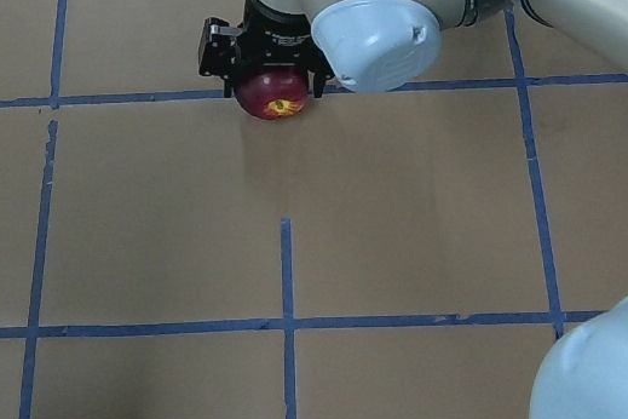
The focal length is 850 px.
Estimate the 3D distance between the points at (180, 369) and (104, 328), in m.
0.083
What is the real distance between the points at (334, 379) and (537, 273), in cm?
21.7
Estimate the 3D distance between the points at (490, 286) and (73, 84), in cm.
47.1
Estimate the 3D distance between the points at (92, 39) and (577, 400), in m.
0.751
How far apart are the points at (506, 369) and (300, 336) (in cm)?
18.7
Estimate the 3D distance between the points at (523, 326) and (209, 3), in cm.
46.4
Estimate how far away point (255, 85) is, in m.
0.818
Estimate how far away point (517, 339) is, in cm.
77.0
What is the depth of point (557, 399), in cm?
25.4
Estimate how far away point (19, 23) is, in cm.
94.1
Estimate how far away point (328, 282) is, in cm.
79.8
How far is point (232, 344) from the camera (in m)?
0.779
